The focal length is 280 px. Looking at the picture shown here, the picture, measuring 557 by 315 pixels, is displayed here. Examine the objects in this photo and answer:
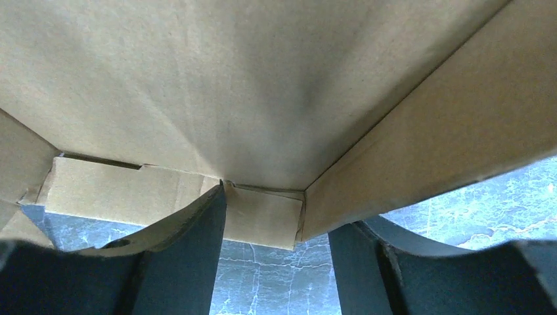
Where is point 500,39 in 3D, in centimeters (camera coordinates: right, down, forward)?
(3.8, -2.0, 4.8)

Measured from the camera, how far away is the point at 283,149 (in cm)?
10.9

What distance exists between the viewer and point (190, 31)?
62 mm

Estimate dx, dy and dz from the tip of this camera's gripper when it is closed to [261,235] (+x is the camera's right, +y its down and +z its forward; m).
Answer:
(-0.007, 0.024, 0.001)

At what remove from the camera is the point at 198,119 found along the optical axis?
96 millimetres

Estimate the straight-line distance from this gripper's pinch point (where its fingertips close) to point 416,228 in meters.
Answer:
0.09

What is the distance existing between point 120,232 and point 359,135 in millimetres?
132

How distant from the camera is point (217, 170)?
0.14m

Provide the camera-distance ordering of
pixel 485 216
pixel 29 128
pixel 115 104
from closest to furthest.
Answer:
pixel 115 104
pixel 29 128
pixel 485 216

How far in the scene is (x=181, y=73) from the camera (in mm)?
76

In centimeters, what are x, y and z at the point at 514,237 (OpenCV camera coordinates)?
(15.0, 5.0, 17.8)

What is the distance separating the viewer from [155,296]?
65mm

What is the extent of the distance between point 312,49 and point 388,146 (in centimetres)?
3.3

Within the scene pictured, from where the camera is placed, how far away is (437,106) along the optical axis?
0.06 meters

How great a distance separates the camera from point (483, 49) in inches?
2.02

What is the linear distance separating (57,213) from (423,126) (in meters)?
0.17

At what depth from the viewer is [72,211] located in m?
0.14

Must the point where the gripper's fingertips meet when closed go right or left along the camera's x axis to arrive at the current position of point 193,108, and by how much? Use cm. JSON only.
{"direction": "left", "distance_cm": 2.5}

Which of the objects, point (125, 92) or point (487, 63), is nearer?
point (487, 63)

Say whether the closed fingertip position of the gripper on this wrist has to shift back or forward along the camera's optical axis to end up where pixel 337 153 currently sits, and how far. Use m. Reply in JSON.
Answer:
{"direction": "back", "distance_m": 0.044}

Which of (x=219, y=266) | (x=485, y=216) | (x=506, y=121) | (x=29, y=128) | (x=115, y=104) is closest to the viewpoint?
(x=506, y=121)

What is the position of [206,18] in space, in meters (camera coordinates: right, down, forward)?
(-0.015, -0.029, 0.059)

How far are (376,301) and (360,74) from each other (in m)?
0.06

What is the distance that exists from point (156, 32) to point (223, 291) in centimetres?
13.6

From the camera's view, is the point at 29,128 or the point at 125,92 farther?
the point at 29,128

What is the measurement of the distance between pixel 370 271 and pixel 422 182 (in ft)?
0.10

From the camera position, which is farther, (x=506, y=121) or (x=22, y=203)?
(x=22, y=203)
